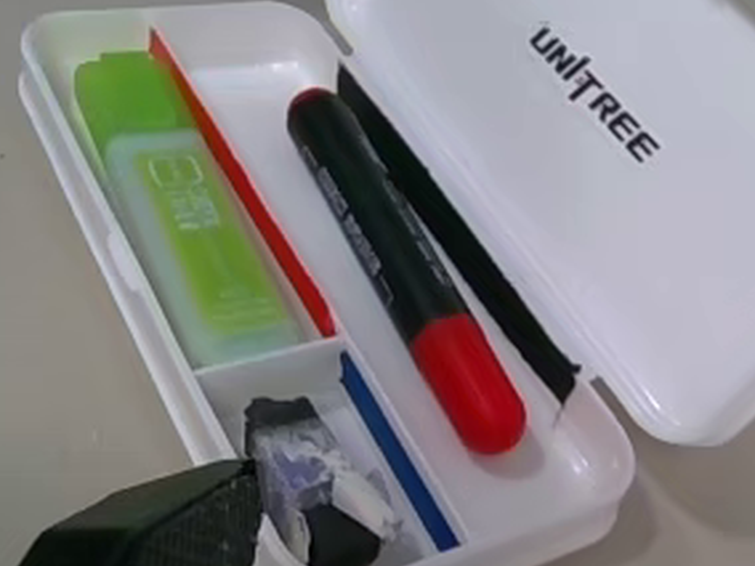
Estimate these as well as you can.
1. Where along the depth axis is the light-green marker at pixel x=187, y=213, counting from the camera?
27.3 cm
2. Any idea how wide the red marker at pixel x=400, y=275 is?
2.0 cm
3. The red marker at pixel x=400, y=275 to the light-green marker at pixel x=187, y=213, how far?
5.7 cm
